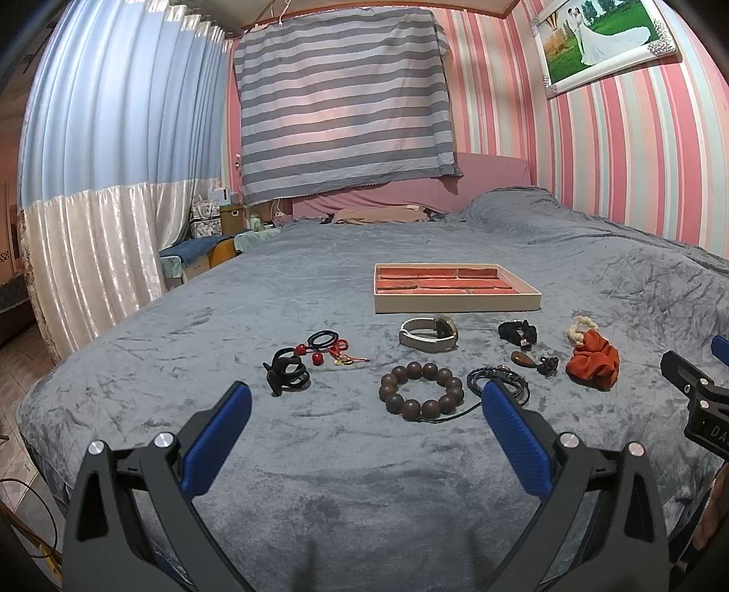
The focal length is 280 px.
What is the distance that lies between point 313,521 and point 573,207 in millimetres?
2074

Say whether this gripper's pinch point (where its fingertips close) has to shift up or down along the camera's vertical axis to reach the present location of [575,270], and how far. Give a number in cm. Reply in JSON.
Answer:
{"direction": "up", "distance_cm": 11.4}

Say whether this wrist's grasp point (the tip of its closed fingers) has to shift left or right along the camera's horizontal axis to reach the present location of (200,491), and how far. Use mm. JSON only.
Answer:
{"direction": "left", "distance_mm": 49}

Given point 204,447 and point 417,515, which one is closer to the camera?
point 204,447

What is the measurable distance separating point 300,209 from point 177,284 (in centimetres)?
112.4

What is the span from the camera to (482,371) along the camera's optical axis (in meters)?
0.318

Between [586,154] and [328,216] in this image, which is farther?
[328,216]

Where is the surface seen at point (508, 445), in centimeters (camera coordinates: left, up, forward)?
(-5.2, -5.3, 8.2)

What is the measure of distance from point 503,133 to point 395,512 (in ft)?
8.672

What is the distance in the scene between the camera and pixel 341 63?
166.1 centimetres

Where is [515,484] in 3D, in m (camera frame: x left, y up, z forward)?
(-0.120, -0.147, 0.163)

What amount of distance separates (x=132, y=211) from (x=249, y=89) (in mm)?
1466

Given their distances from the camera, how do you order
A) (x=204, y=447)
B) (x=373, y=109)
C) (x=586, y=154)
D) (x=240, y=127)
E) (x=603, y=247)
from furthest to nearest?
(x=240, y=127) → (x=373, y=109) → (x=586, y=154) → (x=603, y=247) → (x=204, y=447)

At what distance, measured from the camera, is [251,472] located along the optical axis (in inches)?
7.70

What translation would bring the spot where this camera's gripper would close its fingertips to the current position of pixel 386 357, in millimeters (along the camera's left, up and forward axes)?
(-28, -43, 241)

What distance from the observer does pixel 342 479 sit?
7.55 inches

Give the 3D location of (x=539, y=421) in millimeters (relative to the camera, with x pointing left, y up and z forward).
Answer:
(-59, -42, 75)

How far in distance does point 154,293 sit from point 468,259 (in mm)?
1743

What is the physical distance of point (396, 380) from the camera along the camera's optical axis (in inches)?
12.19

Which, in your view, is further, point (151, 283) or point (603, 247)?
point (151, 283)

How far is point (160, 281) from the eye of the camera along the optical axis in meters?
1.437

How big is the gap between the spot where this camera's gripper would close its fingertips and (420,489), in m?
0.128

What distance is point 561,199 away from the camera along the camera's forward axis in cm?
157.1

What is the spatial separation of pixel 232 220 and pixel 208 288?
1.798m

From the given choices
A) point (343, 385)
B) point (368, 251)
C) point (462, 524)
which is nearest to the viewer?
point (462, 524)

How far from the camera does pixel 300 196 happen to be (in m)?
2.120

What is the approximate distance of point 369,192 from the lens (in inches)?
81.54
